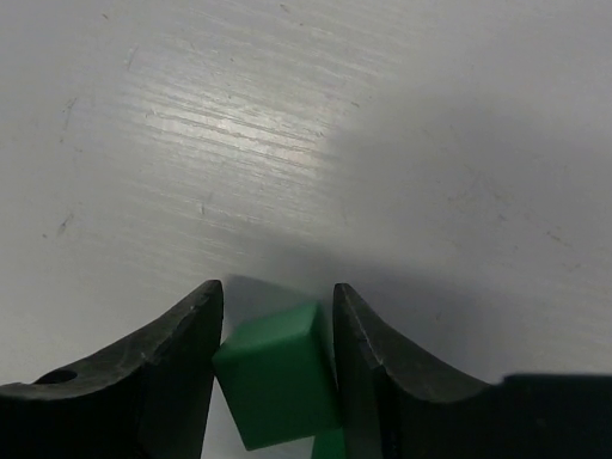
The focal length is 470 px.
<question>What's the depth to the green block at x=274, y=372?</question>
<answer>0.124 meters</answer>
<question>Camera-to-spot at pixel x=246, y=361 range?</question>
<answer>0.124 meters</answer>
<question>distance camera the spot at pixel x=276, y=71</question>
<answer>0.141 meters</answer>
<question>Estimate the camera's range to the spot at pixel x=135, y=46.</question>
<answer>0.144 meters</answer>
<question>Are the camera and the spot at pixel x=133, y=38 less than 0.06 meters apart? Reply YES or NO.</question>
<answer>NO</answer>
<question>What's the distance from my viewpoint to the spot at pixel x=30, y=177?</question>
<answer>0.154 meters</answer>
